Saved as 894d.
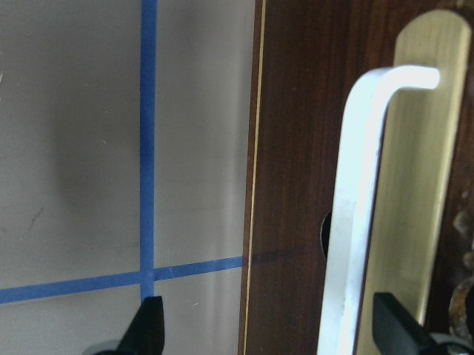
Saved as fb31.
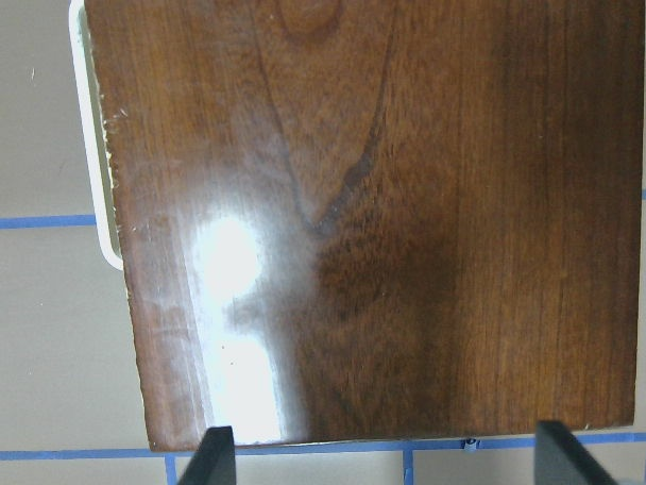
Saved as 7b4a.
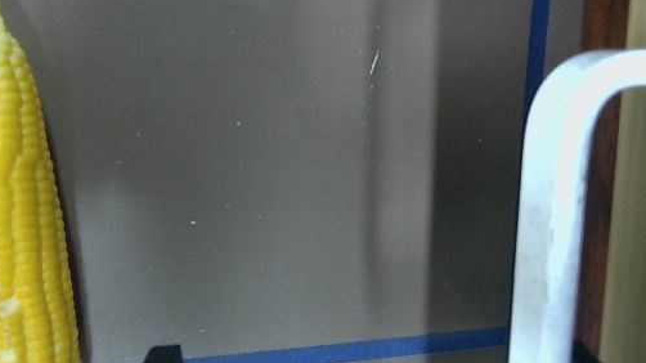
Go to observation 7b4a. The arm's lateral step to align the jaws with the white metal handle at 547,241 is 3.7 centimetres to the right.
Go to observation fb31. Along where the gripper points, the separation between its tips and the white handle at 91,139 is 14.7 centimetres.
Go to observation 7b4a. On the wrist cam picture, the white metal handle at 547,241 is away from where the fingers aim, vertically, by 4.0 centimetres up.
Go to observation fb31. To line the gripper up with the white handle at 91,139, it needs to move 16.4 centimetres to the left.
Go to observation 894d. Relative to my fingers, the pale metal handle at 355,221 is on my right.
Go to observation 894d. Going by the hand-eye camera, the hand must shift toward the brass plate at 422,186 up.
